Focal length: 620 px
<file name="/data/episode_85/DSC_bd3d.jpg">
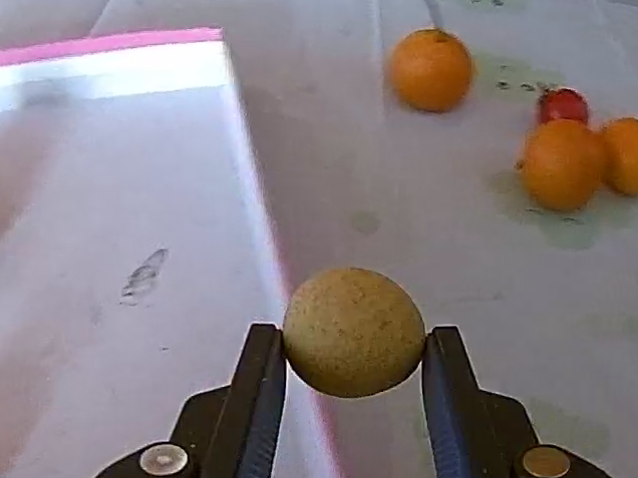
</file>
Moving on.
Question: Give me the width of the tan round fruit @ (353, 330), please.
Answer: 27 millimetres

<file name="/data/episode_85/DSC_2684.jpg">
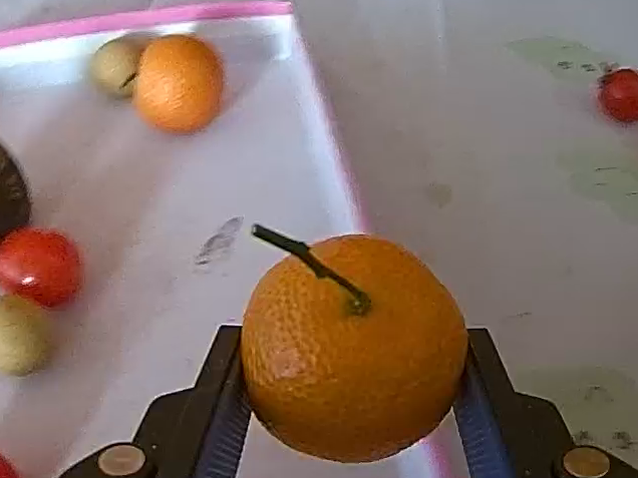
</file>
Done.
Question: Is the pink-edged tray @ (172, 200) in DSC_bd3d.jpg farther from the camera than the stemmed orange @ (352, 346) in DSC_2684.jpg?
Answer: yes

